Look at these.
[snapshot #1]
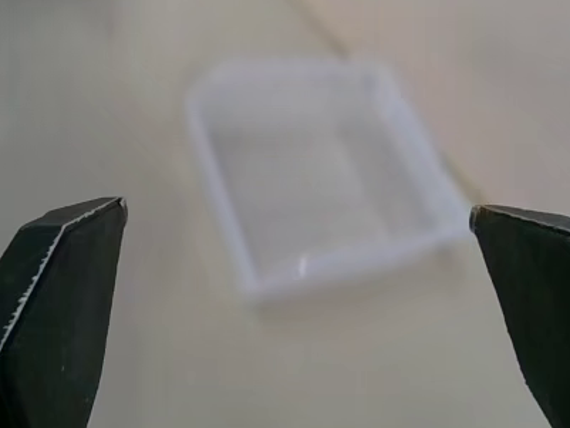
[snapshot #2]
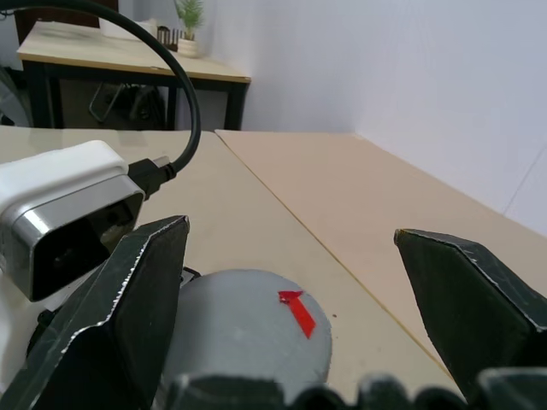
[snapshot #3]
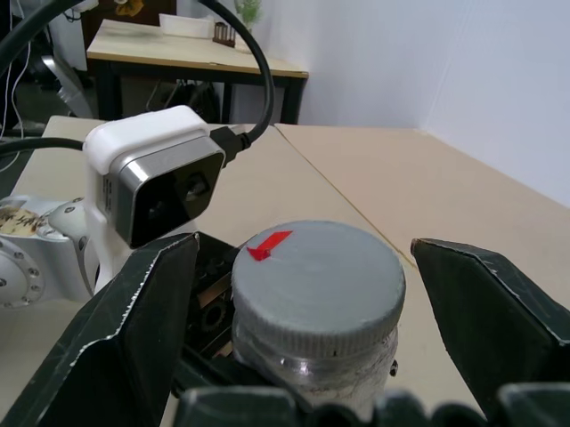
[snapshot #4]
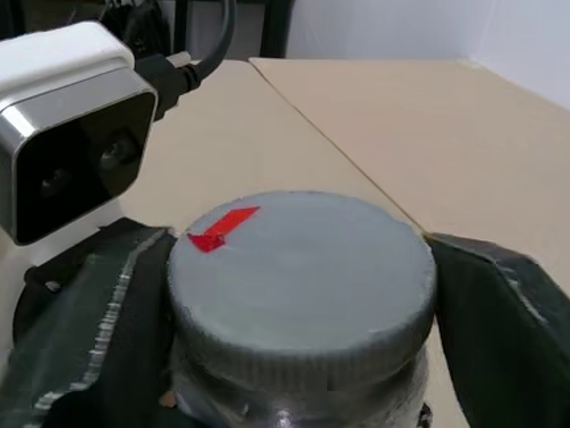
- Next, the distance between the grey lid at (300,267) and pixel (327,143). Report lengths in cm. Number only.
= 42.7
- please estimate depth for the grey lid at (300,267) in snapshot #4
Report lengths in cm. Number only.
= 8.9
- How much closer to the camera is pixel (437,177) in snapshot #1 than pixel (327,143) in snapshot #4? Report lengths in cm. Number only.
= 22.3
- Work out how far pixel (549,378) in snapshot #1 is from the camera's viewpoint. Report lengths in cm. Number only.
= 8.4
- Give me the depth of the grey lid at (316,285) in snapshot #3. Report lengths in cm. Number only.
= 8.2
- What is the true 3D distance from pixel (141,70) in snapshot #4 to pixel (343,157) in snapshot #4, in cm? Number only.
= 35.4
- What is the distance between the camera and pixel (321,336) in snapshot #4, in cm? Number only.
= 7.7
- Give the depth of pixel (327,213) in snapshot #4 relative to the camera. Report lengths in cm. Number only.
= 10.3
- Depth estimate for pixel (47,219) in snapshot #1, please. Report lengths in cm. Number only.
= 7.9
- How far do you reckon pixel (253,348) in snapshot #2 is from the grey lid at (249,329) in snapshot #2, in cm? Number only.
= 0.5
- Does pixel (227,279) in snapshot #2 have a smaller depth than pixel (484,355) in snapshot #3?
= No
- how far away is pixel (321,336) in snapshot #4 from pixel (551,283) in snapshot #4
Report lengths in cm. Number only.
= 3.2
